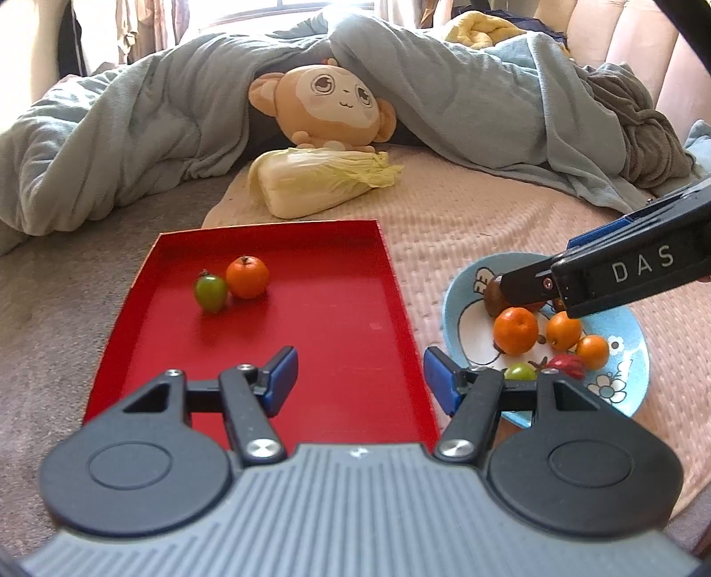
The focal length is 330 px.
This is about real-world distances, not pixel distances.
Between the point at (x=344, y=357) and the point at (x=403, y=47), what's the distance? approximately 51.0 cm
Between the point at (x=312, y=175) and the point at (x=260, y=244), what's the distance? approximately 10.3 cm
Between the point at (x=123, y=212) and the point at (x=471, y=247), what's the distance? approximately 52.1 cm
